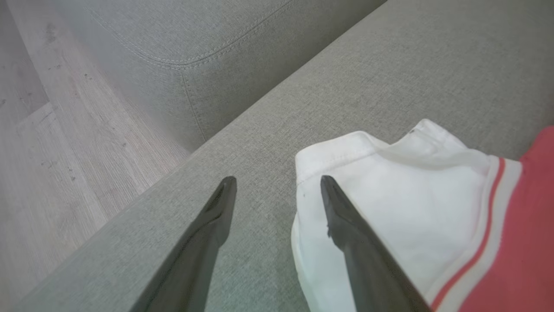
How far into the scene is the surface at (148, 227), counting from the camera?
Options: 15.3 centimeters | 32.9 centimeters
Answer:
15.3 centimeters
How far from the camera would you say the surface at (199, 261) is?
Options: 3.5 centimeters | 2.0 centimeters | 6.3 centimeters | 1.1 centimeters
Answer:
6.3 centimeters
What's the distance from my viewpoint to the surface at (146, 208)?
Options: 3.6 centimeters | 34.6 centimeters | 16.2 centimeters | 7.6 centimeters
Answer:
16.2 centimeters
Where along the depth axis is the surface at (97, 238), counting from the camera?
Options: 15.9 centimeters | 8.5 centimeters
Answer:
15.9 centimeters
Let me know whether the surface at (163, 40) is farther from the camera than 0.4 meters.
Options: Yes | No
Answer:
No
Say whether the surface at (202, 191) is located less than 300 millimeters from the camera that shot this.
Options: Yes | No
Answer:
Yes
